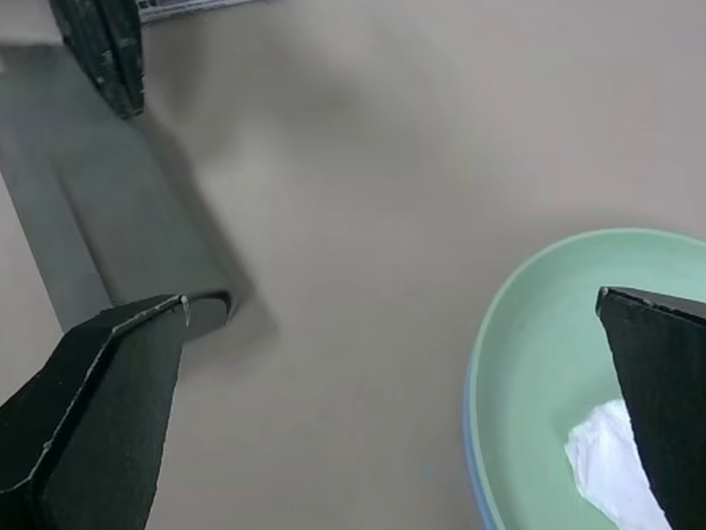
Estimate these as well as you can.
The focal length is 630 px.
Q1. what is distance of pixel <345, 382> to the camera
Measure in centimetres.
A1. 23.9

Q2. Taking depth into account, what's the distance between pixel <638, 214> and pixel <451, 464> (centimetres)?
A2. 17.2

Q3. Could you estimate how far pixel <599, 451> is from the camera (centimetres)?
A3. 23.1

